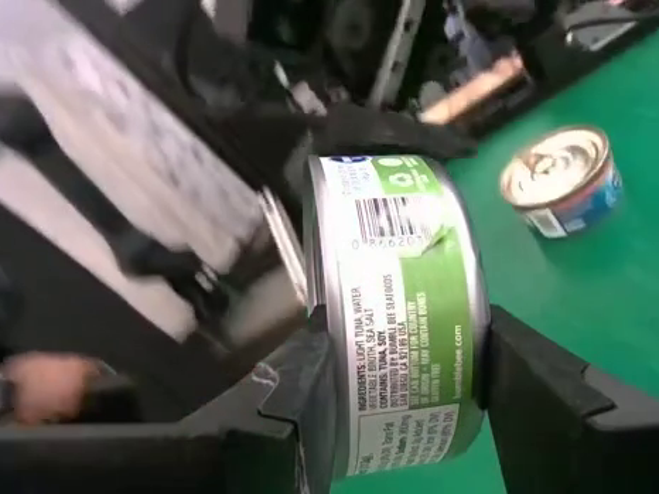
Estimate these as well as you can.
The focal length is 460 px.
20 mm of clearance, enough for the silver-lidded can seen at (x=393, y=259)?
No.
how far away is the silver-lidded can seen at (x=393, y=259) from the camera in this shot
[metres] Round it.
0.09 m.
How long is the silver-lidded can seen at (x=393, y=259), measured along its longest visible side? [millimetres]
71 mm.
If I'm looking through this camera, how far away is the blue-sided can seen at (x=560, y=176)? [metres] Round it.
0.34 m.
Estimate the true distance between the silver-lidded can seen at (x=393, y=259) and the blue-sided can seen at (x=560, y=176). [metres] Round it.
0.29 m.
